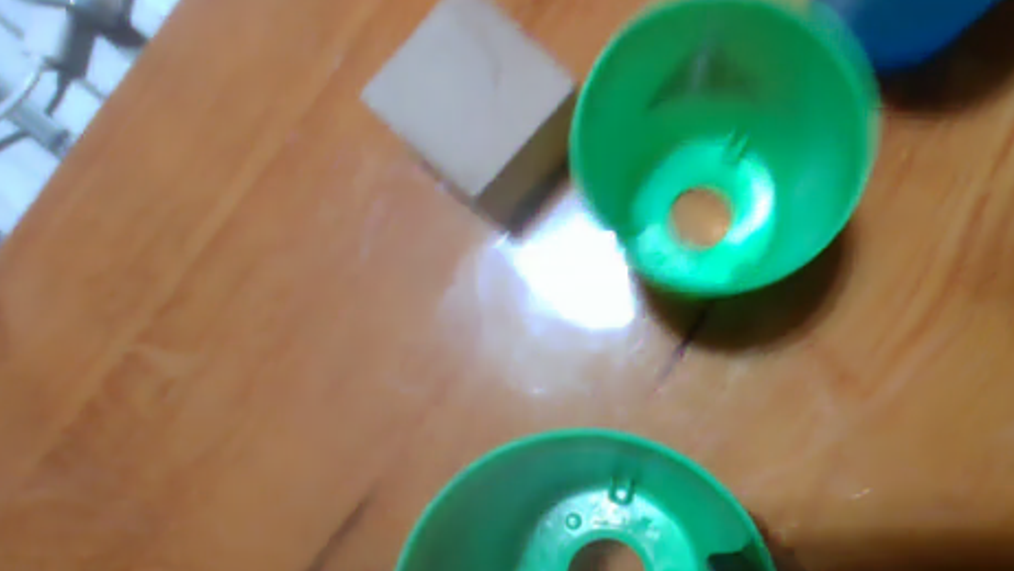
The small wooden cube near <470, 91> is at a depth of 0.300 m.
The real-world width of the small wooden cube near <470, 91> is close to 0.065 m.
